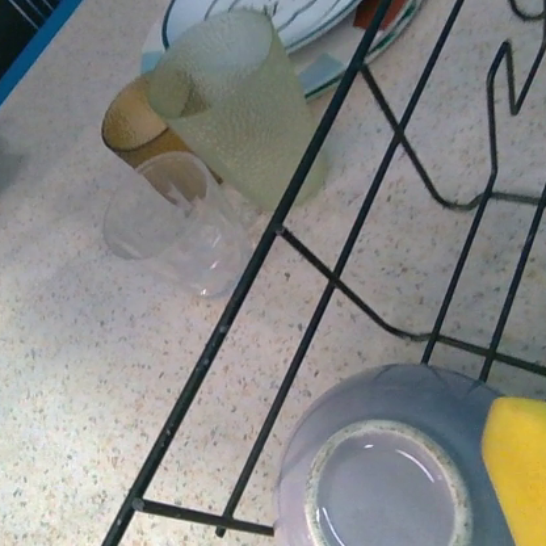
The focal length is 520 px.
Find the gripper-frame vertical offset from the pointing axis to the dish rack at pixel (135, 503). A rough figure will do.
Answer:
8 centimetres down
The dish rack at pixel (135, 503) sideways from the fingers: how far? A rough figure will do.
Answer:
3 centimetres to the left
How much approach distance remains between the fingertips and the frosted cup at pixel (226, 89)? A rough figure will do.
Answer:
approximately 22 centimetres
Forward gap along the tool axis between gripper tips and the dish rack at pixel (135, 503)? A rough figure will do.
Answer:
approximately 4 centimetres
